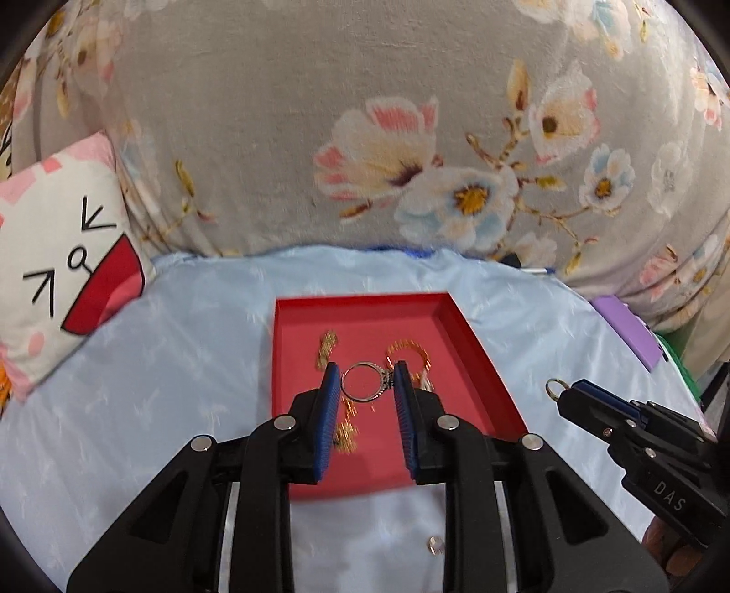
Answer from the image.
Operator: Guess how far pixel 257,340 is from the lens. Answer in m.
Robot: roughly 0.340 meters
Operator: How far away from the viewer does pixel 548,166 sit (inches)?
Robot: roughly 14.7 inches
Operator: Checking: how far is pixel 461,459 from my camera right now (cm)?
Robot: roughly 6.1 centimeters
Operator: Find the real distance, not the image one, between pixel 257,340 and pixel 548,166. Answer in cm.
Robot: roughly 53.7 centimeters
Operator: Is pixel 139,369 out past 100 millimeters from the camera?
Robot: yep
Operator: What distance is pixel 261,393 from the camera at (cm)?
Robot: roughly 28.5 centimeters
